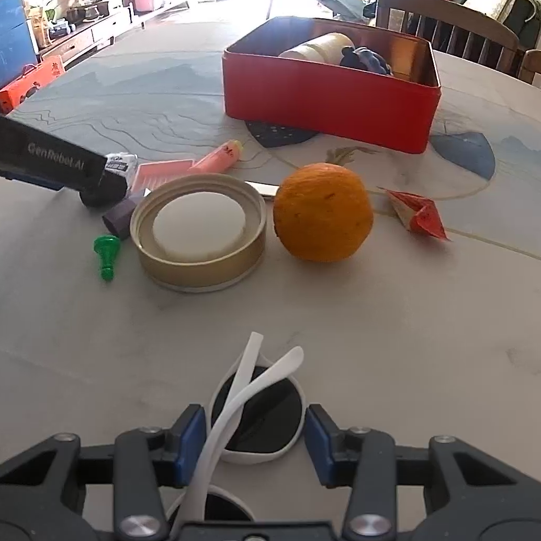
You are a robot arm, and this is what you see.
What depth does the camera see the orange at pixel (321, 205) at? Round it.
Around 18 centimeters.
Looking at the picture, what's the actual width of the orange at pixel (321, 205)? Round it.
Around 5 centimeters.
